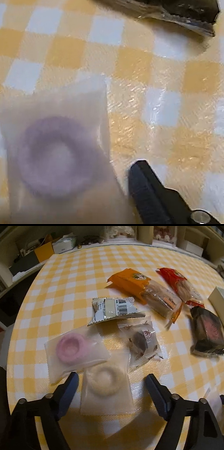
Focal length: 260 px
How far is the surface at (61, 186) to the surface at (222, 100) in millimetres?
91 millimeters
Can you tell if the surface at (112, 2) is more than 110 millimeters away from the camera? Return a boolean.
true
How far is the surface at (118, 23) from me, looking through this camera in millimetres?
140 millimeters
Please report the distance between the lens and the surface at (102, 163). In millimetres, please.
121 millimeters
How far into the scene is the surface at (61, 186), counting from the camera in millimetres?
119 millimeters
